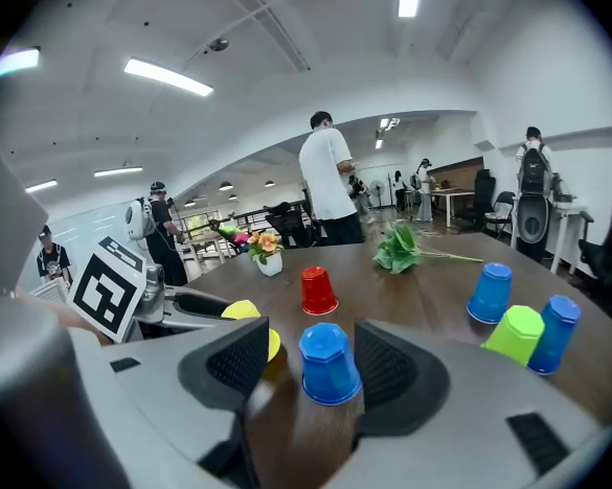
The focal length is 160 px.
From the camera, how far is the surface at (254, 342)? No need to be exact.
0.07 m or so.
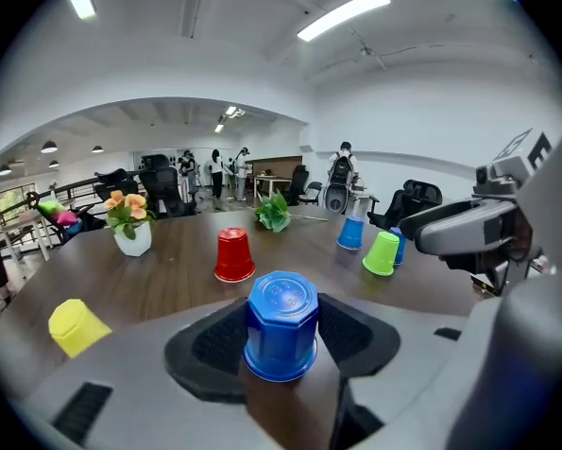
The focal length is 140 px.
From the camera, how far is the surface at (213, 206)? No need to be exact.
3.46 m or so.
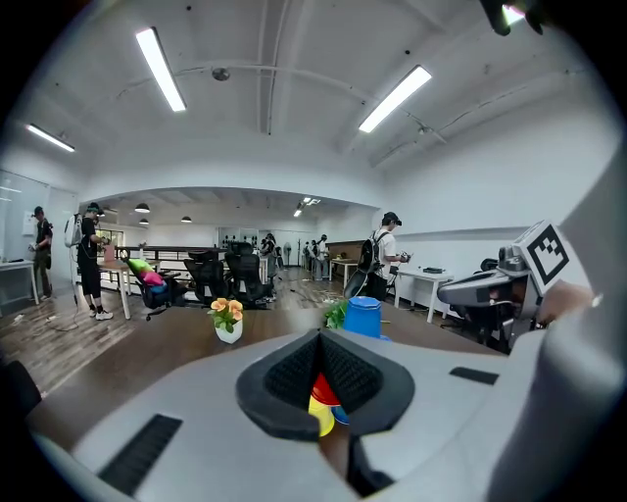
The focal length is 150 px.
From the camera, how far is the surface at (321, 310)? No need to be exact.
0.73 m or so.
